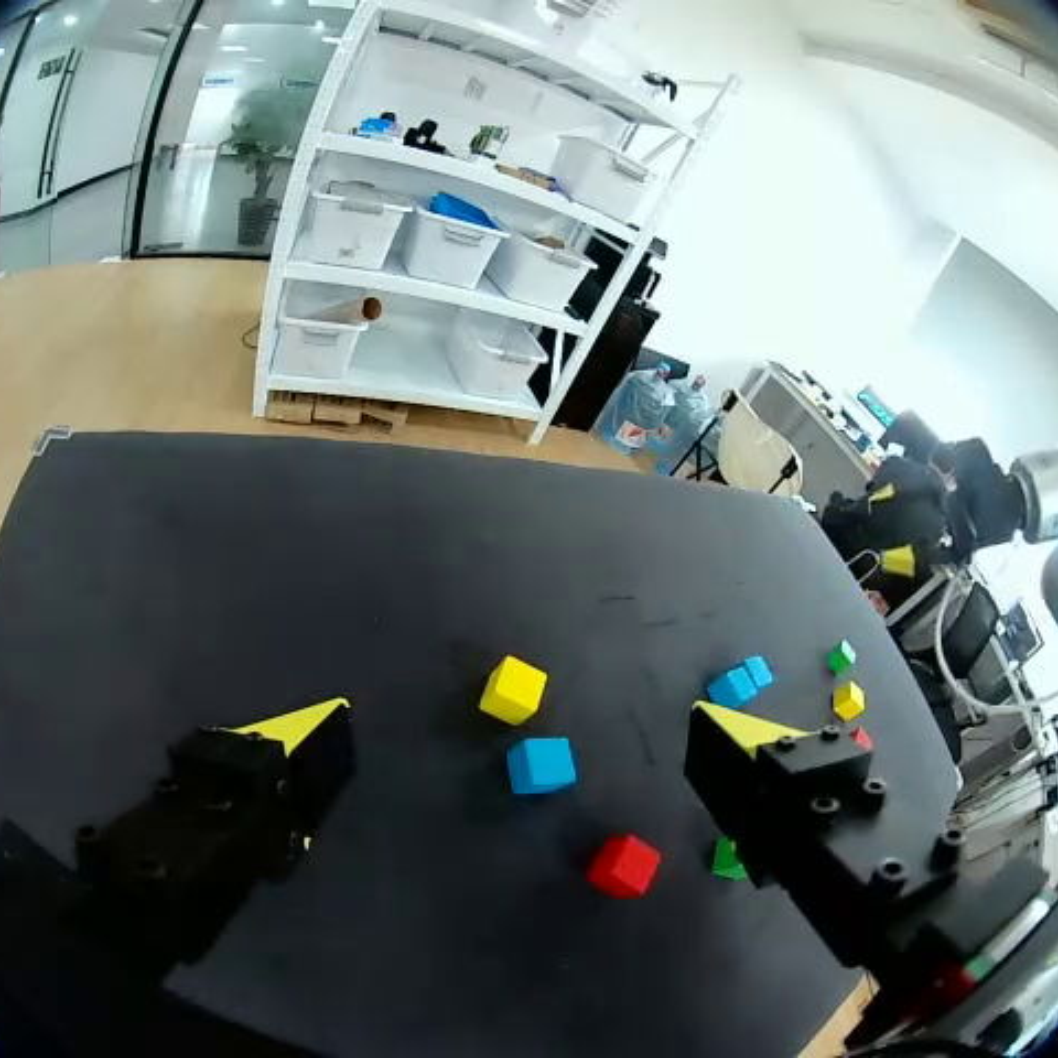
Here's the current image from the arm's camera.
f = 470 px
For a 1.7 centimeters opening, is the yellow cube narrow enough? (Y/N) N
